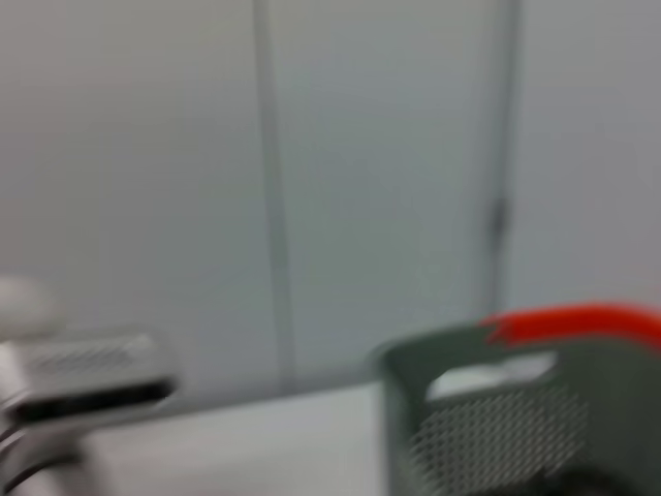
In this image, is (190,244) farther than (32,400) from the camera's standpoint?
Yes

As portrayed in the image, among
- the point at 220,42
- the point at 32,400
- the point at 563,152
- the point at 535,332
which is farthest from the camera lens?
the point at 563,152

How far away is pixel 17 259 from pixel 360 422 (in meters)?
0.38

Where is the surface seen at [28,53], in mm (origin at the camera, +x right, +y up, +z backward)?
(-265, 170, -542)

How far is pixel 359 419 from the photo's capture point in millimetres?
674

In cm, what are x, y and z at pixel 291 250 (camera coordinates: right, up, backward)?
(-4.9, 0.1, -67.8)

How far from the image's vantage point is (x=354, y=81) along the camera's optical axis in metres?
0.63

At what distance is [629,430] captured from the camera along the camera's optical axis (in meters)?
0.54

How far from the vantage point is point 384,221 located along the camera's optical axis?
2.281ft

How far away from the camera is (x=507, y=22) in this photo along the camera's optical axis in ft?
2.13

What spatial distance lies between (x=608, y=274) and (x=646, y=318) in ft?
0.63

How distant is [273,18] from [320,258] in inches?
9.93

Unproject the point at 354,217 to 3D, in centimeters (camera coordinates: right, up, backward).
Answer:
(2.0, 3.7, -68.3)

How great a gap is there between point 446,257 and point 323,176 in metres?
0.19

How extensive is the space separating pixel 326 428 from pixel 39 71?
0.44 meters

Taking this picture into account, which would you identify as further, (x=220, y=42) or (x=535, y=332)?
(x=220, y=42)

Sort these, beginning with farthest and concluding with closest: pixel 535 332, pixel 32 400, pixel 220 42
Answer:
1. pixel 220 42
2. pixel 535 332
3. pixel 32 400

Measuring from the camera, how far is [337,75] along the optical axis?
62.1 centimetres

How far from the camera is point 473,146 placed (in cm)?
69.1

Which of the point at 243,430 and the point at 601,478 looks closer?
the point at 601,478

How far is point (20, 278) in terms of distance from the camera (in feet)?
2.00

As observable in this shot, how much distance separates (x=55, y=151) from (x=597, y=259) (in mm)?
560

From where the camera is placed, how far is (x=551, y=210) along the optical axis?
693 millimetres
